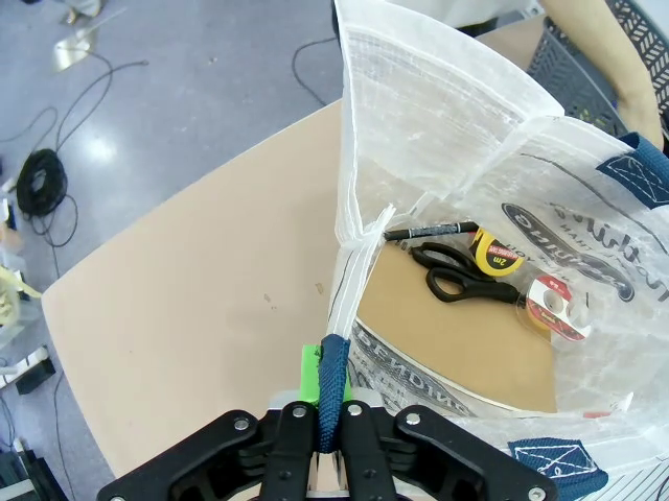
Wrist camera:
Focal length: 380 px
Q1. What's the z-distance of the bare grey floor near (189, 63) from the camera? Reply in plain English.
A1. Along the camera's viewing axis, the bare grey floor near (189, 63) is 58.7 inches out.

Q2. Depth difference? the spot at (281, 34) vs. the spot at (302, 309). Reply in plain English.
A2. The additional distance from the camera to the spot at (281, 34), beyond the spot at (302, 309), is 42.1 inches.

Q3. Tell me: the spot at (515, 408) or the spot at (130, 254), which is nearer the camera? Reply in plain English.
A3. Between the spot at (515, 408) and the spot at (130, 254), the lens is nearest to the spot at (515, 408).

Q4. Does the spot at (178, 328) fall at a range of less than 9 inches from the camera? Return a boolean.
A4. false

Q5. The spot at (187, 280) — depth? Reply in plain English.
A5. The camera is separated from the spot at (187, 280) by 16.4 inches.

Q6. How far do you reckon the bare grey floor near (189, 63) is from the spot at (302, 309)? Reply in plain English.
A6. The distance of the bare grey floor near (189, 63) from the spot at (302, 309) is about 61.4 inches.

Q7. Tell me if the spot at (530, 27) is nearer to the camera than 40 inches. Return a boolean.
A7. true

